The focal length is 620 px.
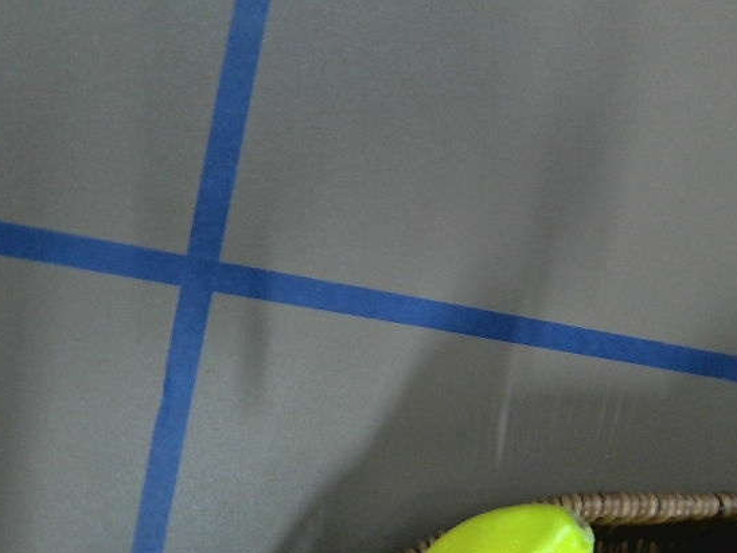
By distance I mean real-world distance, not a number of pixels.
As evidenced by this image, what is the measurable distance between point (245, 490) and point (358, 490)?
3.9 cm

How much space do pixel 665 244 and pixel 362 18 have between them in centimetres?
13.3

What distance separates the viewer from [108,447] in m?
0.199

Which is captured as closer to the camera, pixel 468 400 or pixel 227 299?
pixel 227 299

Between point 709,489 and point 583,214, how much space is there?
0.418ft

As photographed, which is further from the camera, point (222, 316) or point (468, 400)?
point (468, 400)

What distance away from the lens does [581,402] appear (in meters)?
0.229

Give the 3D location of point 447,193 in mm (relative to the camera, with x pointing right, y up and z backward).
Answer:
(26, 28, -206)

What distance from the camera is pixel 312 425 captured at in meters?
0.210

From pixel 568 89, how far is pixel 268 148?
101 millimetres

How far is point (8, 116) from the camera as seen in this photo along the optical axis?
177mm

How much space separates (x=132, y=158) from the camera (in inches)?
7.30

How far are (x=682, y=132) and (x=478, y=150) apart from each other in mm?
76

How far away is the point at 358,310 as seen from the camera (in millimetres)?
207

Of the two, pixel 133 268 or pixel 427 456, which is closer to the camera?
pixel 133 268

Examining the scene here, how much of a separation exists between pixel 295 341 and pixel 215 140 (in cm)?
6.8

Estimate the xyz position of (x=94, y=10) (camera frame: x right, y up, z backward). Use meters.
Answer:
(-0.078, 0.076, -0.177)

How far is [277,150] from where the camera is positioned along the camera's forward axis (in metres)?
0.193

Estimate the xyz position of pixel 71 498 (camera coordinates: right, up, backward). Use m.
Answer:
(-0.096, -0.072, -0.199)

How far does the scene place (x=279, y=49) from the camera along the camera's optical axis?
0.618 ft

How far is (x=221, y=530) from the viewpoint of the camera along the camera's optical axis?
0.691ft
